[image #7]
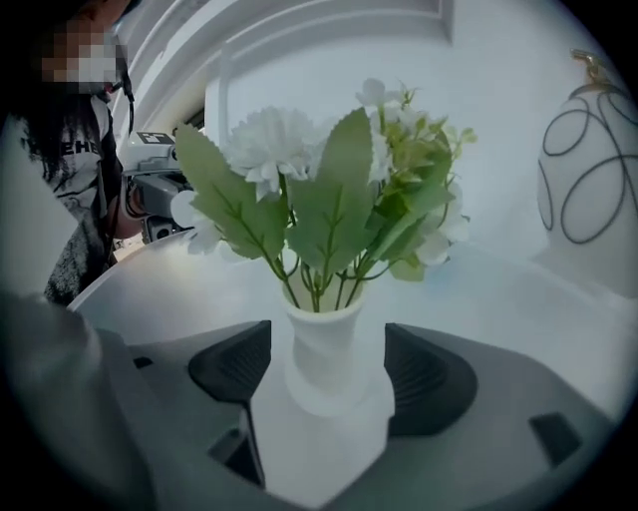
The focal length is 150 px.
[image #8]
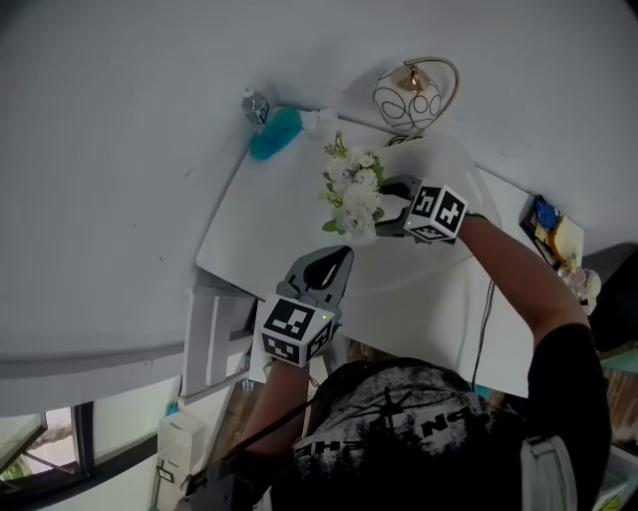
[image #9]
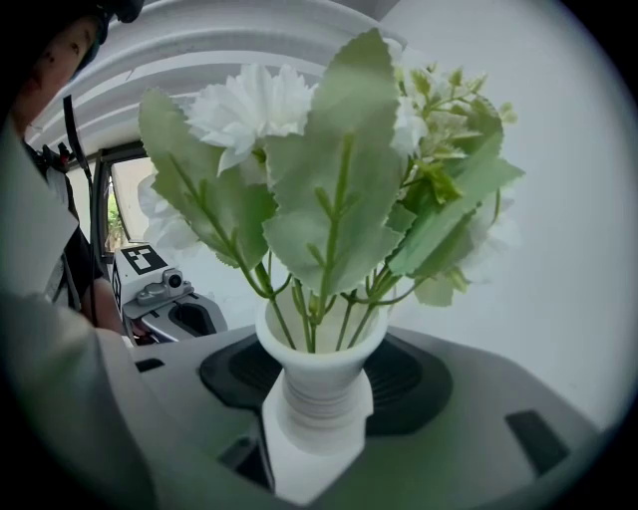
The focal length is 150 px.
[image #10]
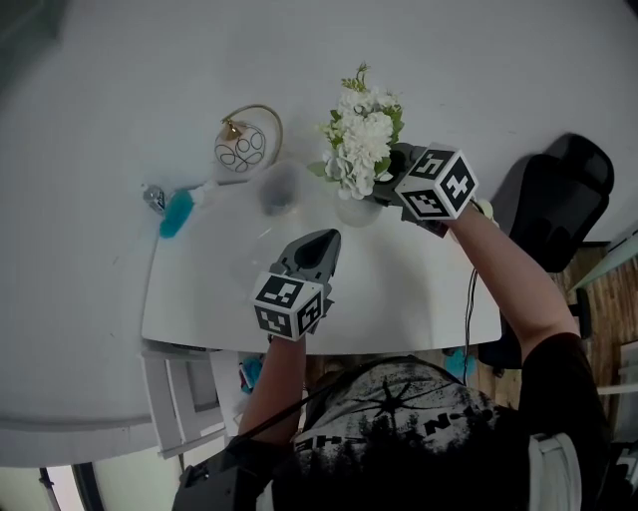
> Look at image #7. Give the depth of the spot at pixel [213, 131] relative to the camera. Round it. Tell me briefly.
The depth is 48 cm.
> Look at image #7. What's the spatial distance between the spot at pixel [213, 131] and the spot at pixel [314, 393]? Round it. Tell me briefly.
About 93 cm.
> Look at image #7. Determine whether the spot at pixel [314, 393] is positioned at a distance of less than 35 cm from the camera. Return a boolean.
True
